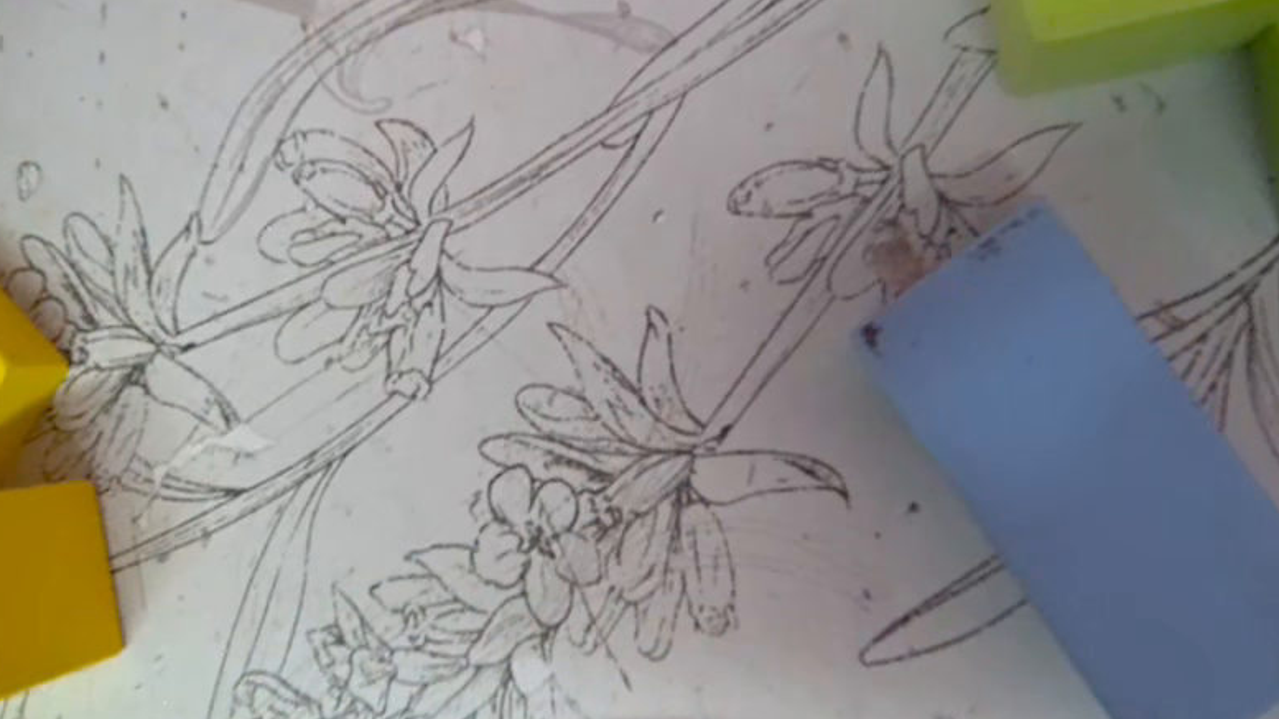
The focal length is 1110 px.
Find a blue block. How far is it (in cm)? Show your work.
Pixel: (1192, 607)
Edges: (1006, 560), (1208, 418)
Span in pixels = √((1208 - 1006)² + (560 - 418)²) = 247 px
True span ≈ 2.8 cm
Distance from the camera = focal length · true span / span in pixels = 1110 · 2.8 / 247 = 12.6 cm
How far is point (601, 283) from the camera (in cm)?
17.0
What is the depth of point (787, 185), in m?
0.163
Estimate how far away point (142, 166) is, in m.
0.195
